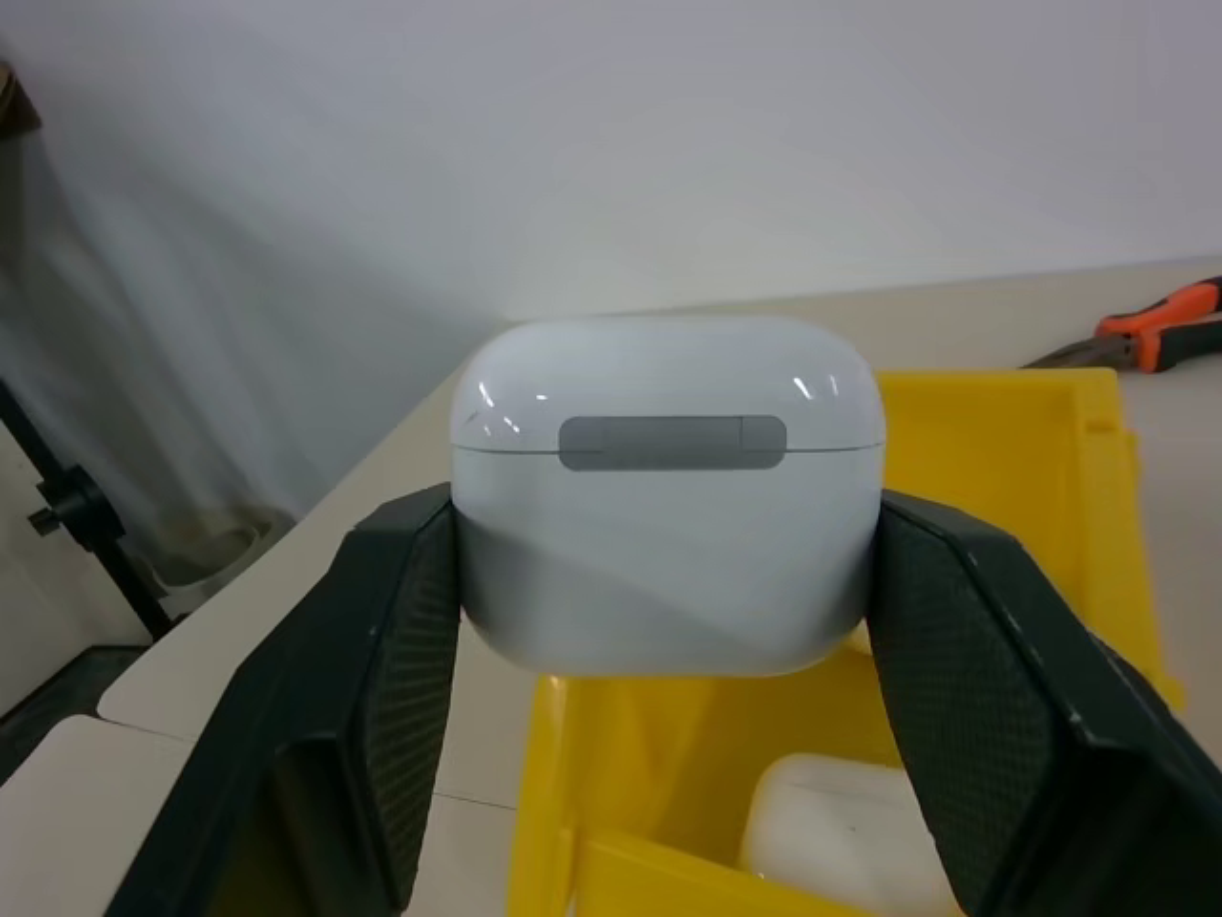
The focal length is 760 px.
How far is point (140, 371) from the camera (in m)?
0.994
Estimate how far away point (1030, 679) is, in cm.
6.0
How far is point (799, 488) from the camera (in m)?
0.086
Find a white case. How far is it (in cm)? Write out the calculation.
Position in the image: (671, 478)
Edge pixels: (453, 496), (881, 496)
Apparent size = 881 − 453 = 428 px
Physical size ≈ 5.0 cm
Depth = focal length × physical size / apparent size = 760 × 5.0 / 428 = 8.9 cm
